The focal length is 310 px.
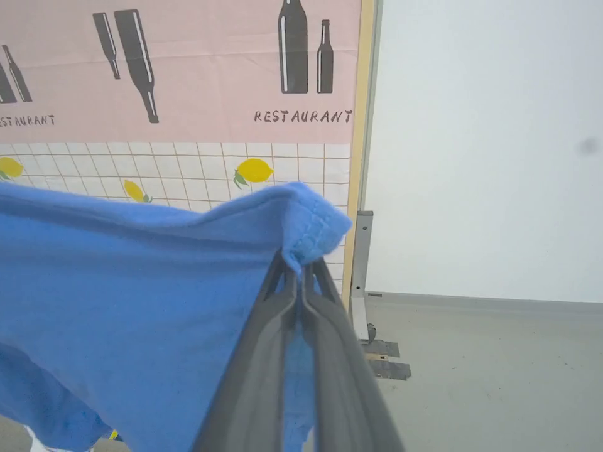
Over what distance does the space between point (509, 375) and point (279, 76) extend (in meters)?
0.890

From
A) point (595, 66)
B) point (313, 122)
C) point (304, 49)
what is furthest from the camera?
point (595, 66)

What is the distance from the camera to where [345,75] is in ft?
1.685

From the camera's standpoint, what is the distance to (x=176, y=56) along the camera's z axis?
50.5cm

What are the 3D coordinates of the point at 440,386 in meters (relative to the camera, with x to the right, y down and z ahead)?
(0.349, 0.402, 0.784)

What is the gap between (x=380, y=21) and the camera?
1.915 ft

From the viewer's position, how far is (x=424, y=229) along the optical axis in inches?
33.40

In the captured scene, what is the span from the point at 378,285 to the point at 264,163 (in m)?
0.570

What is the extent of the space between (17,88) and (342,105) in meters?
0.607

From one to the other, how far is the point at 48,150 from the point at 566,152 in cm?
113.4

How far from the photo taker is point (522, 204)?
0.787 meters

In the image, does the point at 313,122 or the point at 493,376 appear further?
the point at 493,376

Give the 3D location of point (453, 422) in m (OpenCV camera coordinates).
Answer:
(0.349, 0.450, 0.714)

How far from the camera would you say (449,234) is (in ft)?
2.787

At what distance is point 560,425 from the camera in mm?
686

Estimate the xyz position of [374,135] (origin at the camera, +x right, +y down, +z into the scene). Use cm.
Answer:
(16.9, -20.7, 72.1)

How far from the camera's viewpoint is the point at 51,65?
51.8 cm

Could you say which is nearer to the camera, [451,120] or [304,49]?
[304,49]

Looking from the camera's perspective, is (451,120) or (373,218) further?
(373,218)

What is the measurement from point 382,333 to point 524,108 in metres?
0.668

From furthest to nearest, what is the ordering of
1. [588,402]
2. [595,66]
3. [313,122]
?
[588,402] → [595,66] → [313,122]

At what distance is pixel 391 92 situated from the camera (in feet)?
2.193

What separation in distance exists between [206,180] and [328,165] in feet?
0.813
